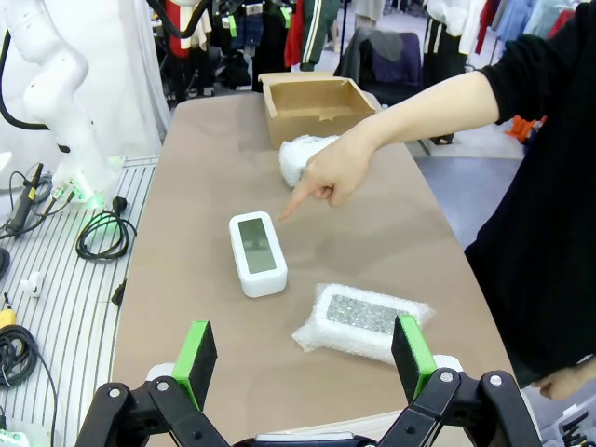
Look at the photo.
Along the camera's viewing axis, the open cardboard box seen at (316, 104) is 35 inches out.
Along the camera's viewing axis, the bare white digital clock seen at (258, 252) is 20 inches out.
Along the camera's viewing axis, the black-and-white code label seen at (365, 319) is 17 inches out.
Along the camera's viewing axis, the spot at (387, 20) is 162 inches out.
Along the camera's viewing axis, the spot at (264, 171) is 28 inches out.
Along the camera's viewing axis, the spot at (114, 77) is 52 inches out.
